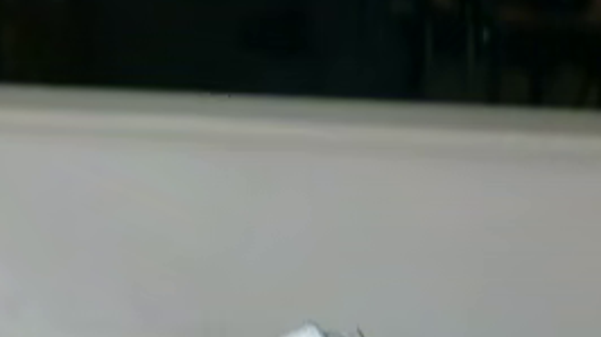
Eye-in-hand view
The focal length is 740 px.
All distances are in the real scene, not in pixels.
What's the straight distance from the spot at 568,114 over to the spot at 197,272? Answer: 37.6 cm
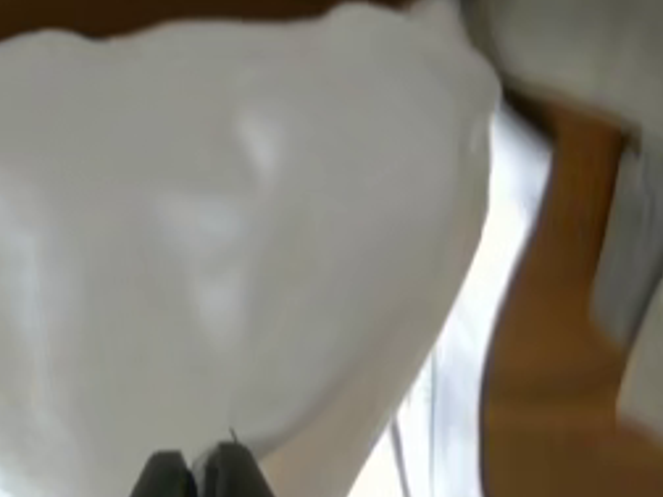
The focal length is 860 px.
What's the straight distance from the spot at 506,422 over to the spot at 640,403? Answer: 5.5 cm
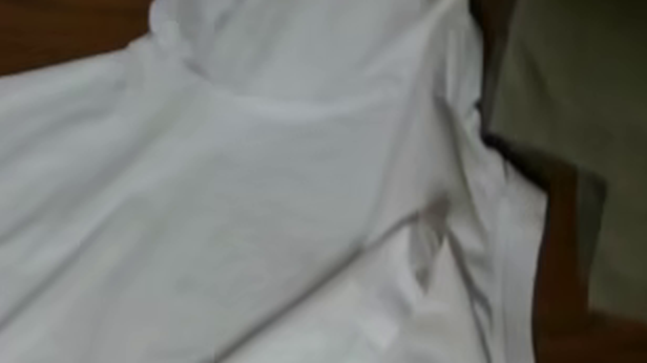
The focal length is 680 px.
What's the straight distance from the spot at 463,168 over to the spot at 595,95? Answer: 9.5 cm
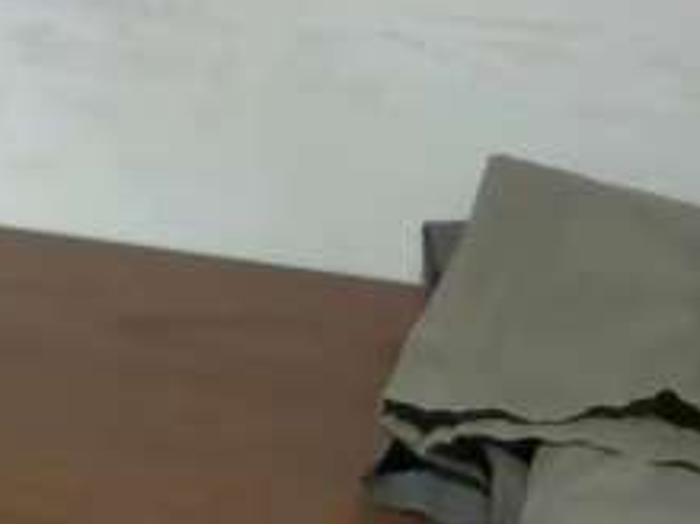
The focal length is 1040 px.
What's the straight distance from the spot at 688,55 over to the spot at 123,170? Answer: 32.1 cm
